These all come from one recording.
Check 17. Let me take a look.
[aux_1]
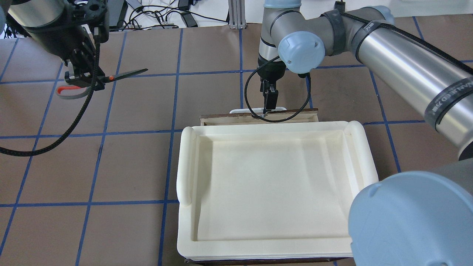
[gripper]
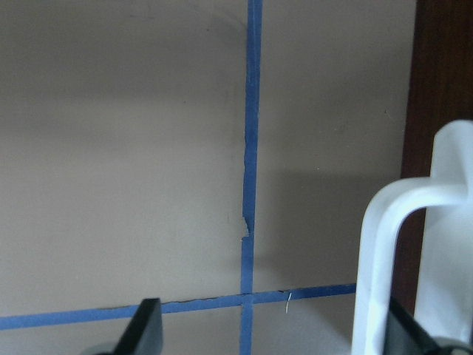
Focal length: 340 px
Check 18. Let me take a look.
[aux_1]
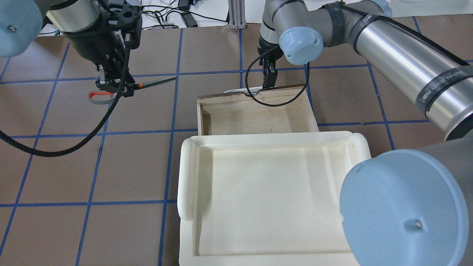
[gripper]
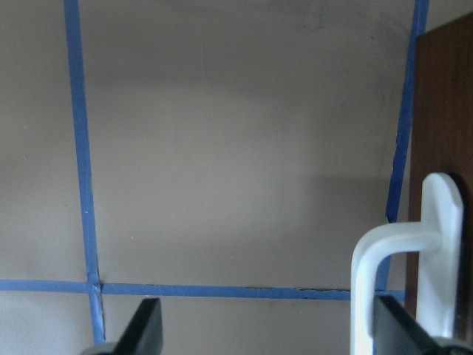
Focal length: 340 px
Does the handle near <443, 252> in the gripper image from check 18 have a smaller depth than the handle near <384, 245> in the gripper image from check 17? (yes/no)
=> No
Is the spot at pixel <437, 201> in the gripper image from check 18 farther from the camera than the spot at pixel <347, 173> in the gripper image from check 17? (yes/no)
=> No
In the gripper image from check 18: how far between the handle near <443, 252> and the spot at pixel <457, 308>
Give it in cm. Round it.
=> About 3 centimetres
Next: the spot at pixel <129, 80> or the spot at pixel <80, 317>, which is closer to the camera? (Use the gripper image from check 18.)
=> The spot at pixel <129, 80>
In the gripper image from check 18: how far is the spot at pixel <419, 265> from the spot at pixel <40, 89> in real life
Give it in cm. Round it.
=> About 27 centimetres
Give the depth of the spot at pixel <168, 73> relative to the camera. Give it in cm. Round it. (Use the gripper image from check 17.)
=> About 23 centimetres
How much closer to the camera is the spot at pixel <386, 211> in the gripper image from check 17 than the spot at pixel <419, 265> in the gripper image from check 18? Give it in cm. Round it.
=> 3 centimetres
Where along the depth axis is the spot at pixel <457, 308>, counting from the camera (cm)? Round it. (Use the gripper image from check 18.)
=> About 17 centimetres
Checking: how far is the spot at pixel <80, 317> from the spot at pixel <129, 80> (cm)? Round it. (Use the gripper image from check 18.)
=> About 20 centimetres
